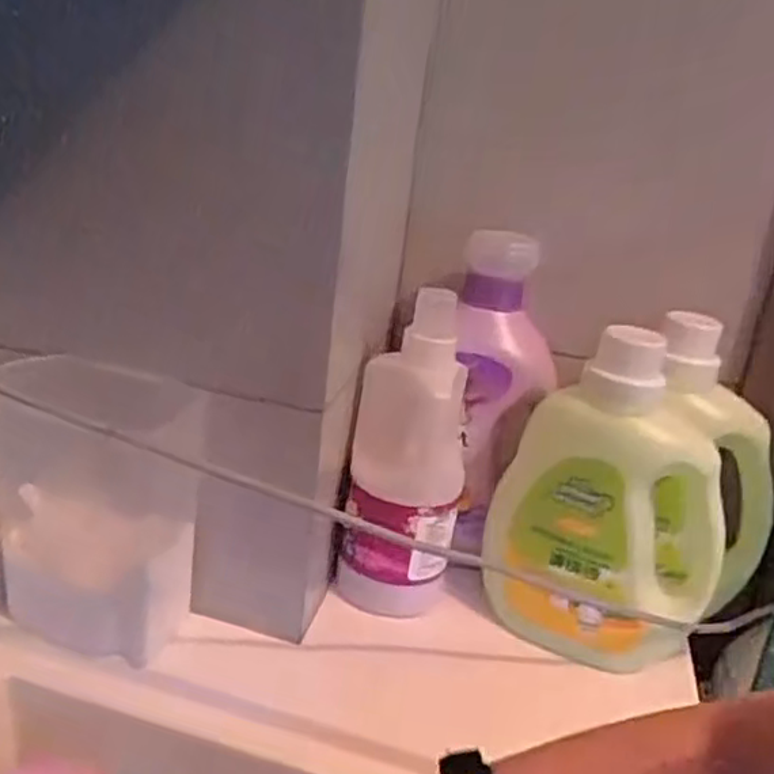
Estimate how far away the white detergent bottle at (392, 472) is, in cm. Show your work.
Opposite edges: (429, 286), (388, 616)
Actual size ≈ 29.1 cm
Apparent size = sqrt((429 - 388)^2 + (616 - 286)^2) = 333 px
Focal length ≈ 810 px
Depth = focal length * actual size / apparent size = 810 * 29.1 / 333 = 70.8 cm
